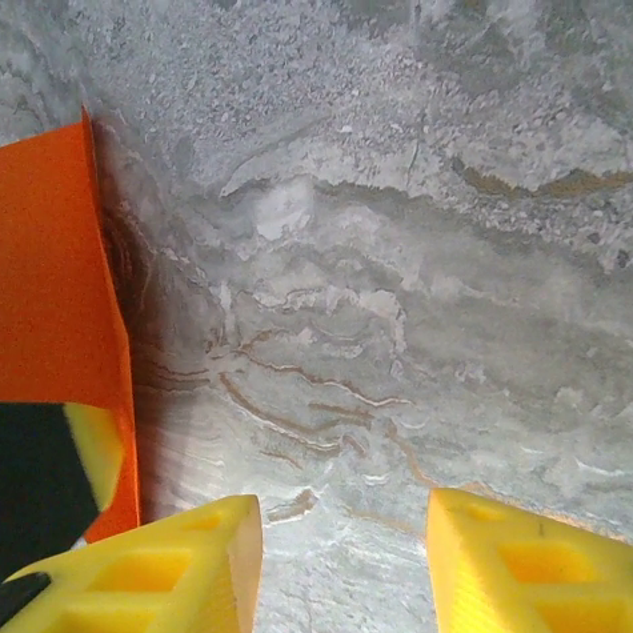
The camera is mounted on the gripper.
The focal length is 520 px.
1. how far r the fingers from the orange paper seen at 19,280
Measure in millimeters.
~176 millimeters
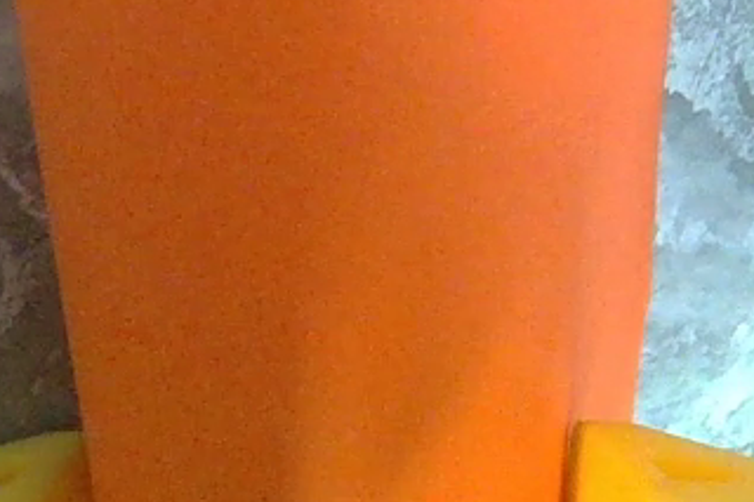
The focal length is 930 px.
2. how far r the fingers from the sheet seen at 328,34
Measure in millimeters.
~46 millimeters
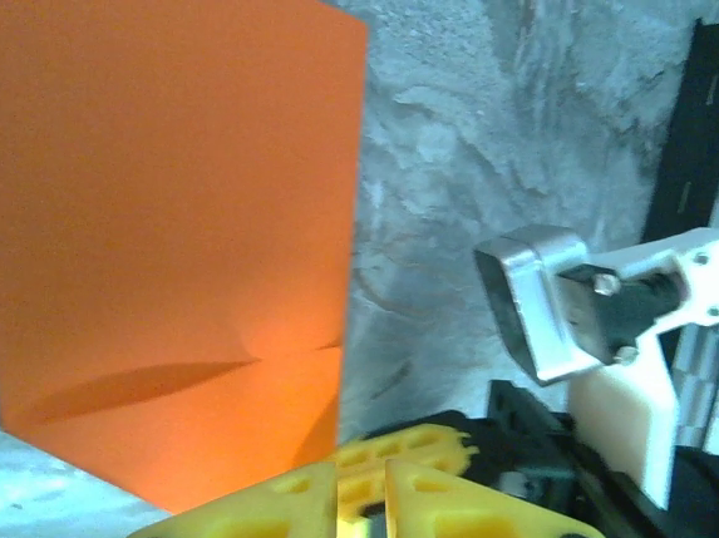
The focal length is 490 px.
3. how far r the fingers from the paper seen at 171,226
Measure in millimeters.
~77 millimeters
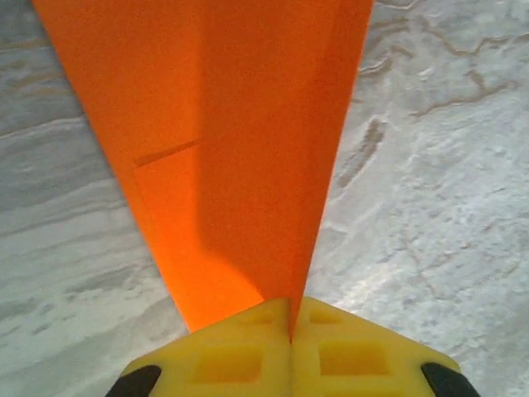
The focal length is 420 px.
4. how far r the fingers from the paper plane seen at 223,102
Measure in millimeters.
~55 millimeters
